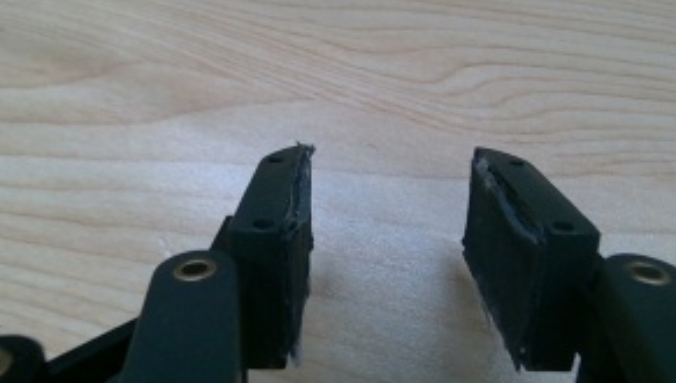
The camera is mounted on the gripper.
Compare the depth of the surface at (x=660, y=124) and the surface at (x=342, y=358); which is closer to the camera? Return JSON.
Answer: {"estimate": "surface at (x=342, y=358)"}
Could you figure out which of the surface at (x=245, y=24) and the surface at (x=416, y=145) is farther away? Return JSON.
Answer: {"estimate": "surface at (x=245, y=24)"}
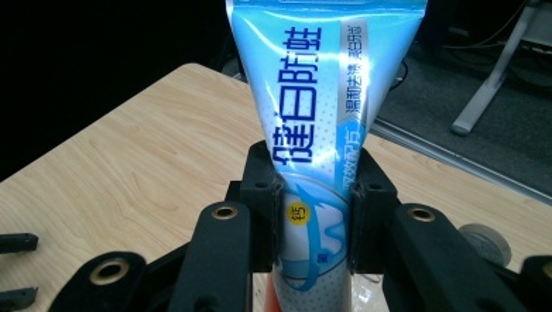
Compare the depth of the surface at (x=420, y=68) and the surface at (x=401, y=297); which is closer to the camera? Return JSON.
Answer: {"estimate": "surface at (x=401, y=297)"}
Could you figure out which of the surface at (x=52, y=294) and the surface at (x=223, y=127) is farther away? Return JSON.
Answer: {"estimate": "surface at (x=223, y=127)"}
